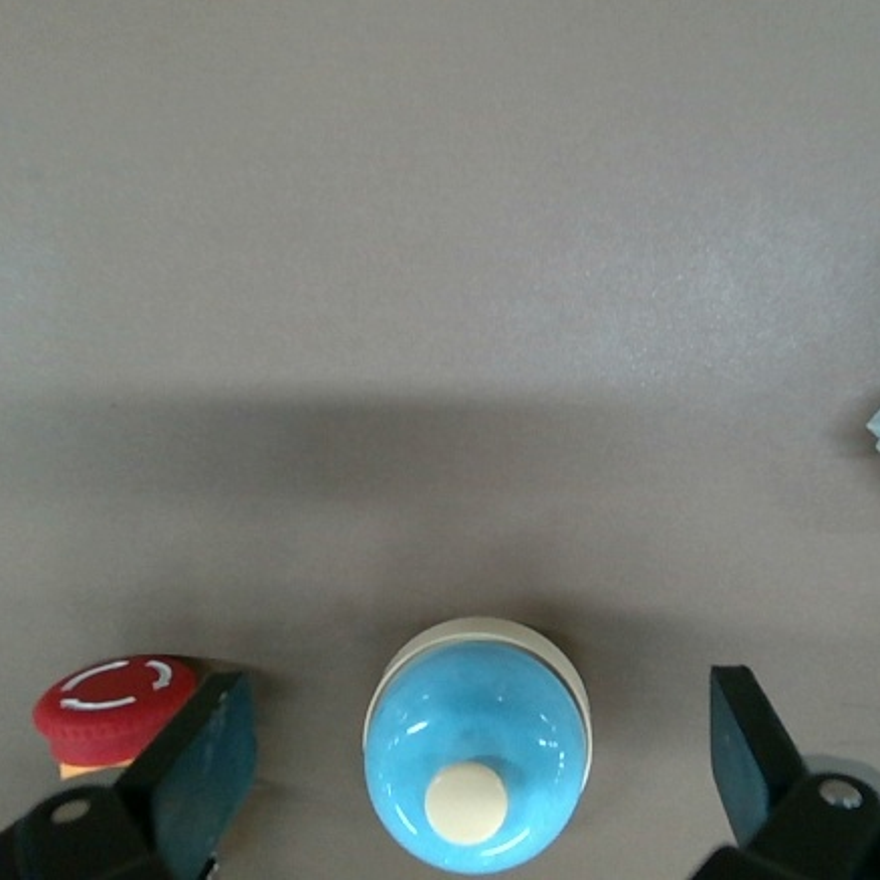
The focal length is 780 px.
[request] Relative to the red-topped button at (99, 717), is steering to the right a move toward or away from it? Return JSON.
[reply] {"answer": "away from"}
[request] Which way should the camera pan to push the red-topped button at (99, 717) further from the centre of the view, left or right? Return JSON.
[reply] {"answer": "right"}
